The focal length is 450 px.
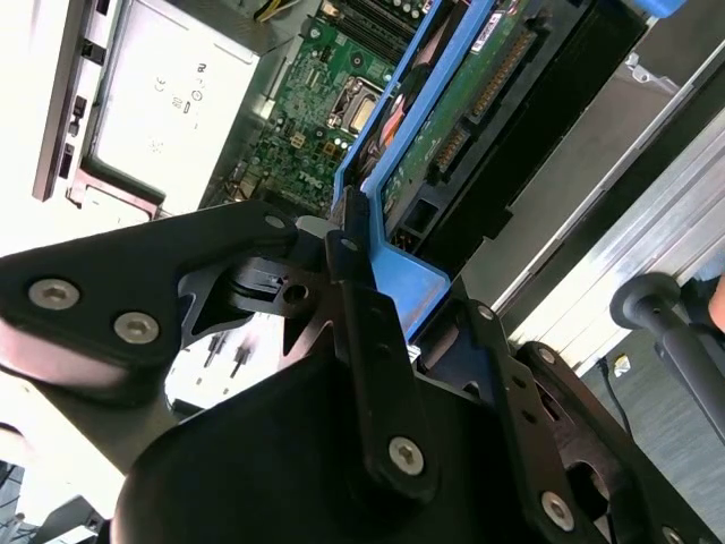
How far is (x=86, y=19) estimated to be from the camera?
0.819 feet

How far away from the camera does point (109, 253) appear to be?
7.7cm

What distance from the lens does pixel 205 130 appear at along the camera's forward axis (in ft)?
0.962

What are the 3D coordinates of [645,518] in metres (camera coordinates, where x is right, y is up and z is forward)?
(0.052, -0.046, 0.082)

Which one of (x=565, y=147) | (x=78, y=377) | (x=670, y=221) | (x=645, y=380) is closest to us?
(x=78, y=377)

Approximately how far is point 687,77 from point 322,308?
305 millimetres

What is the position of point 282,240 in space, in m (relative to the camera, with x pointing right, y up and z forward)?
(-0.018, 0.007, 0.105)

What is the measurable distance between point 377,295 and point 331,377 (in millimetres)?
23

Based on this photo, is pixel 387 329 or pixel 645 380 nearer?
pixel 387 329

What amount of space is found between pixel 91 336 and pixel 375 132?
0.173 metres

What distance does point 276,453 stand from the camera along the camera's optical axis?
6.3cm

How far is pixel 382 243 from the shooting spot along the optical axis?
0.414 feet

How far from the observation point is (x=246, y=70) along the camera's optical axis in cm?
27.3

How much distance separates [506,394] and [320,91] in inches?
14.96

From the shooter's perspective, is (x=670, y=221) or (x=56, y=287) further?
(x=670, y=221)

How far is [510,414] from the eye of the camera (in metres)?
0.085

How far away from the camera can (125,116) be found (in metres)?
0.288

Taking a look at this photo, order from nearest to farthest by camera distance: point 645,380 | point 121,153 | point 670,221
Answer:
point 121,153, point 670,221, point 645,380

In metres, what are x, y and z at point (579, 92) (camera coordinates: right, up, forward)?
(0.055, 0.045, 0.112)

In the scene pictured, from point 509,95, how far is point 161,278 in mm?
94

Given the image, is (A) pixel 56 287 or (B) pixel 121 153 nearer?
(A) pixel 56 287

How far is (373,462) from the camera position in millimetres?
61

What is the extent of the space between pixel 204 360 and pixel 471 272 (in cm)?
36.6
